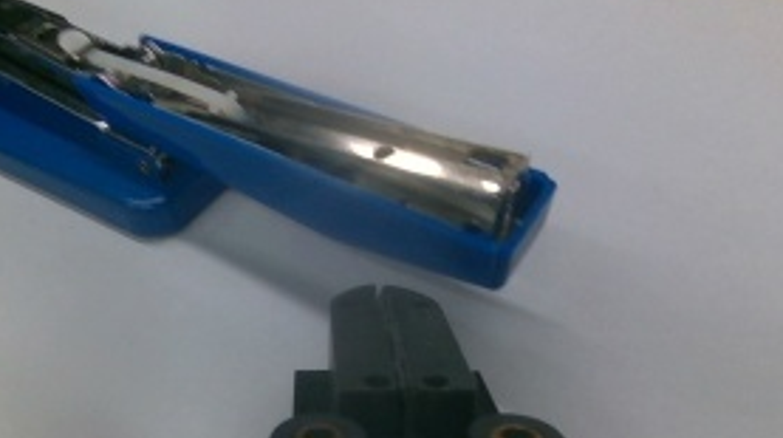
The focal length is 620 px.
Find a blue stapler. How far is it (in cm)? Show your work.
Location: (139, 125)
Edge pixels: (94, 215), (151, 41)
Size in pixels = √((151 − 94)² + (215 − 41)²) = 183 px
Physical size ≈ 4.7 cm
Distance from the camera = focal length × physical size / size in pixels = 620 × 4.7 / 183 = 15.9 cm
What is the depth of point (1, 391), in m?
0.13
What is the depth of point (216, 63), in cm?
15.1
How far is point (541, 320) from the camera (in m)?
0.14
